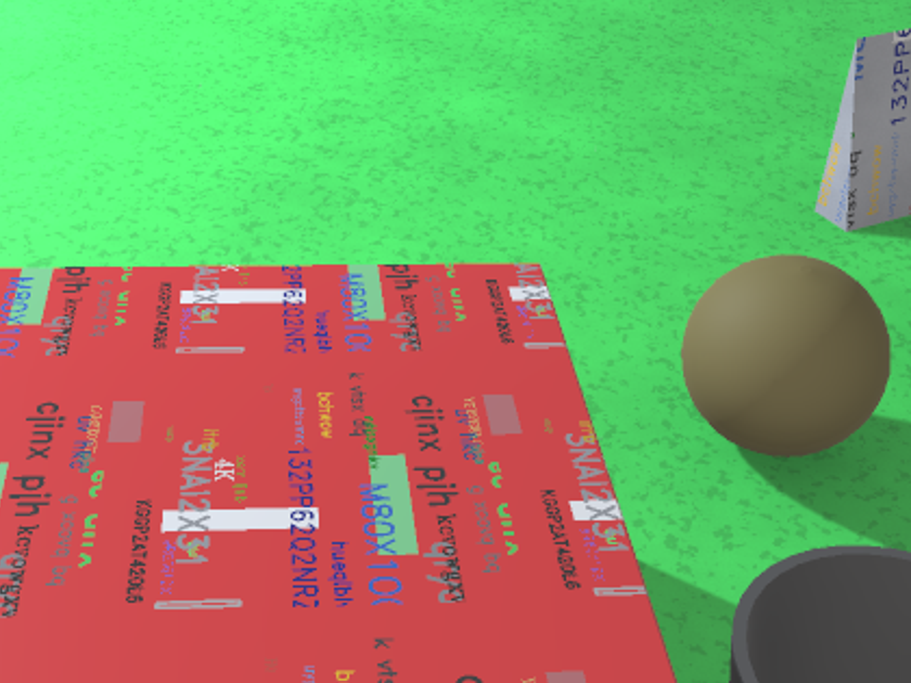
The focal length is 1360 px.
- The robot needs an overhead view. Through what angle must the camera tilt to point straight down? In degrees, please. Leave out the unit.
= 56
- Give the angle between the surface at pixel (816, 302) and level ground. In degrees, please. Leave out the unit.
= 25
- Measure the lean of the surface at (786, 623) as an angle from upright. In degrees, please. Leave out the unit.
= 9
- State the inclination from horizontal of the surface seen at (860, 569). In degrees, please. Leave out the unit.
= 81
